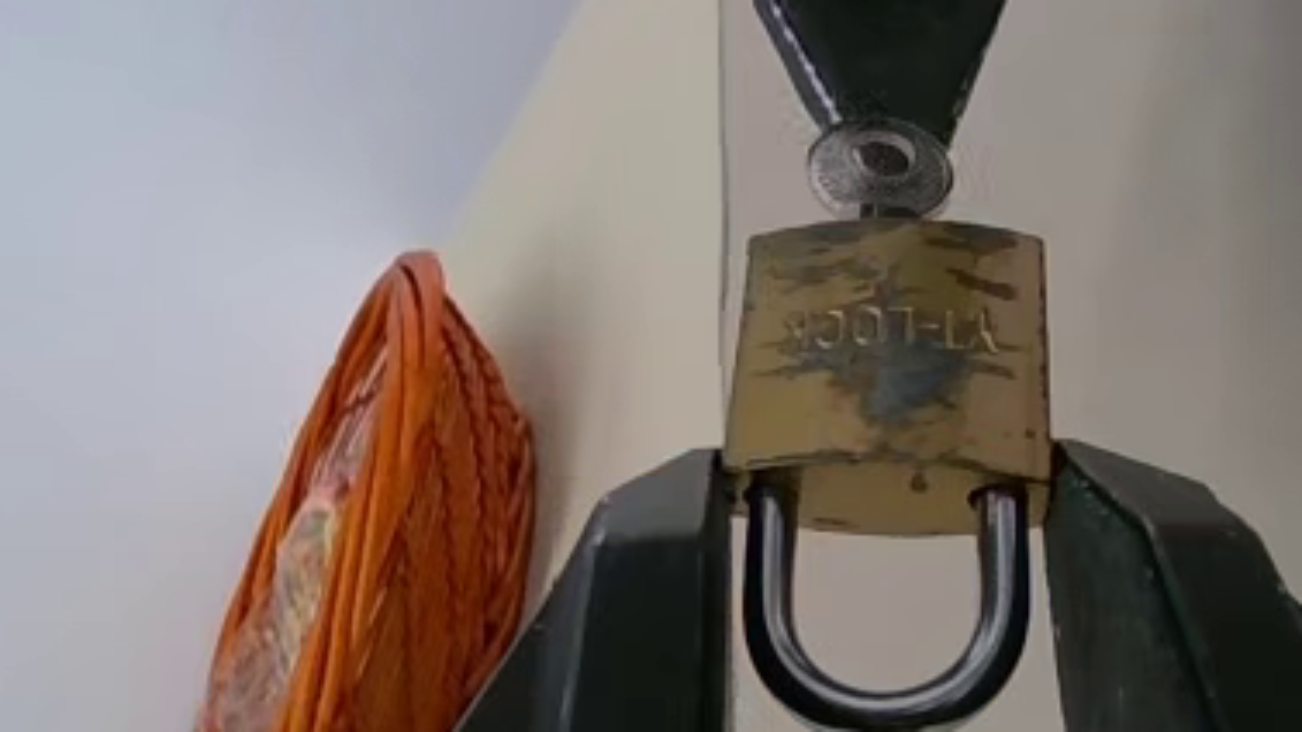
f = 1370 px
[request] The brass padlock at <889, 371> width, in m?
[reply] ~0.02 meters.
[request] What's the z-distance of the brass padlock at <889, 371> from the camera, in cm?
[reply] ~9 centimeters.
